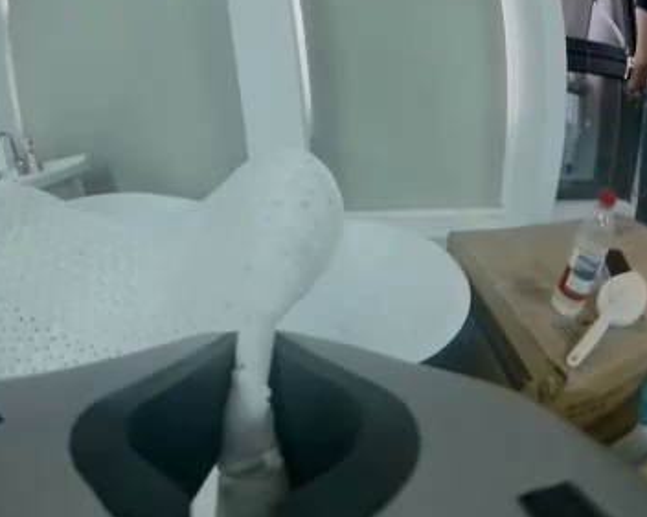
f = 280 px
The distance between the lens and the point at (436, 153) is 1062 millimeters.
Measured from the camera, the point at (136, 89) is 898 millimeters away.
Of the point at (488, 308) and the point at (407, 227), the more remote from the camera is the point at (407, 227).
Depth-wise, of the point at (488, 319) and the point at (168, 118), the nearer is the point at (488, 319).
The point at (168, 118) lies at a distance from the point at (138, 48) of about 362 millimeters.
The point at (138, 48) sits 803 millimeters from the camera.
